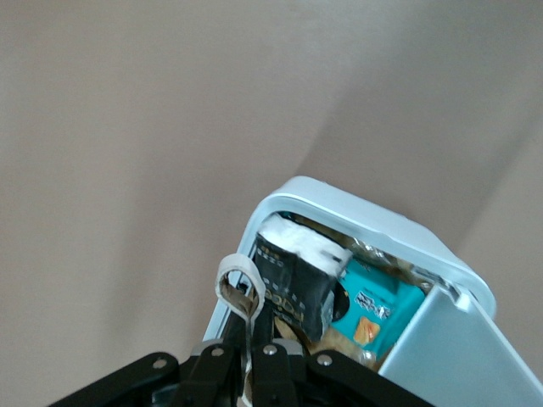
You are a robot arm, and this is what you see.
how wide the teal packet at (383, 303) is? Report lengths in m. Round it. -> It measures about 0.05 meters.
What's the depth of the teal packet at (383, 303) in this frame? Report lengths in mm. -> About 214 millimeters.
